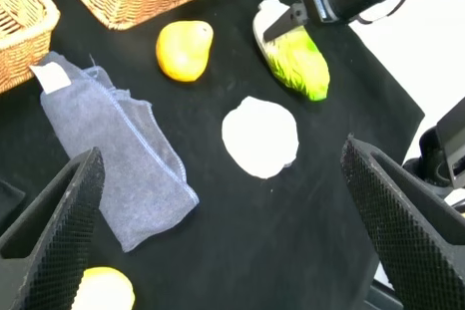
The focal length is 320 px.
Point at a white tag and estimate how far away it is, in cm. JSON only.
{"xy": [53, 77], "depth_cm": 30.9}
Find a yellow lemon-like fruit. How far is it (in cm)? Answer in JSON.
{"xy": [184, 45], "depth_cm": 38.6}
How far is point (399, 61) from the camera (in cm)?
71.5
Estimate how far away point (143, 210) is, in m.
0.300
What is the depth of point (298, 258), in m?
0.393
